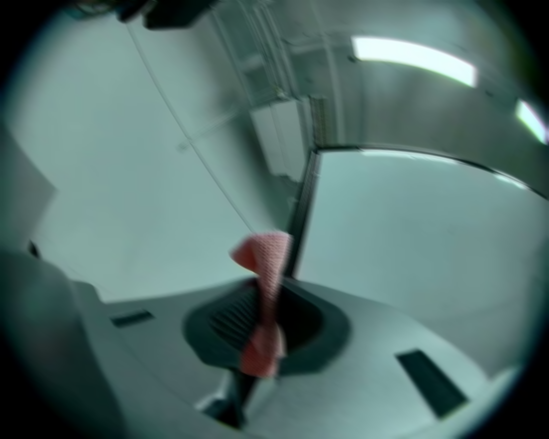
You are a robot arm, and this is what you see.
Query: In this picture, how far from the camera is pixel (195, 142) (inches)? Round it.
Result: 36
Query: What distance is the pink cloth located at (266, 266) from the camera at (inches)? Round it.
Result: 3
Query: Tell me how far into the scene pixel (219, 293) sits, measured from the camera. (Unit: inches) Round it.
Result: 3
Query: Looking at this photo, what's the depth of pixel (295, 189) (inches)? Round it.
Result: 77
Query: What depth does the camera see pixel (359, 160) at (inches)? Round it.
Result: 8
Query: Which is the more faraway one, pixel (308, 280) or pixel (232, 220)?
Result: pixel (232, 220)
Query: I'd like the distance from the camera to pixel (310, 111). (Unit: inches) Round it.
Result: 41
